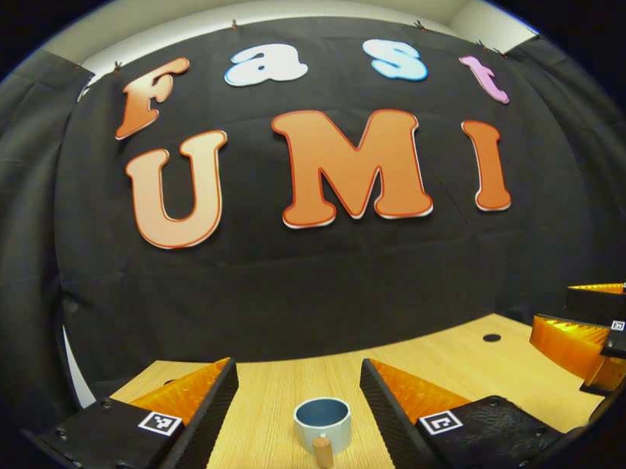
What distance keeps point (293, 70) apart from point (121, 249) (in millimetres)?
791

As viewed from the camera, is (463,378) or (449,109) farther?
(449,109)

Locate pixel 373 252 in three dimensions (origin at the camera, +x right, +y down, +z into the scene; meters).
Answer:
(0.161, 0.051, 0.635)

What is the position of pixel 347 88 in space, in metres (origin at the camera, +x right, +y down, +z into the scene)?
(0.107, -0.486, 0.591)

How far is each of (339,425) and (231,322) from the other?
48.0cm

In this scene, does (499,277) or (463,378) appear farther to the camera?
(499,277)

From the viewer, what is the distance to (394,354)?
524 mm

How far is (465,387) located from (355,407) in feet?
0.729

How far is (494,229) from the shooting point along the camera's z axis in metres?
0.566

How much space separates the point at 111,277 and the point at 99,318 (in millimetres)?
192

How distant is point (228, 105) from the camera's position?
56.7cm

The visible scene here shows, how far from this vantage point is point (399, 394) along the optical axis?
8.6 cm

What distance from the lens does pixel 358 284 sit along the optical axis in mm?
638

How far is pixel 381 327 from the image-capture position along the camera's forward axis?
64.8 cm

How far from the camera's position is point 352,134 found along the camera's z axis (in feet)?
1.958

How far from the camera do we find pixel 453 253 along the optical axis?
58.7 cm

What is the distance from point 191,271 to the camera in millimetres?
596

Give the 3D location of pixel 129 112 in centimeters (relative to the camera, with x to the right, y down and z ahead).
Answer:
(-58.6, -47.9, 53.6)

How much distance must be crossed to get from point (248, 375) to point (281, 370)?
8.4 cm

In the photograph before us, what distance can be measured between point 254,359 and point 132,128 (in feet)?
2.934

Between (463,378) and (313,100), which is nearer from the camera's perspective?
(463,378)
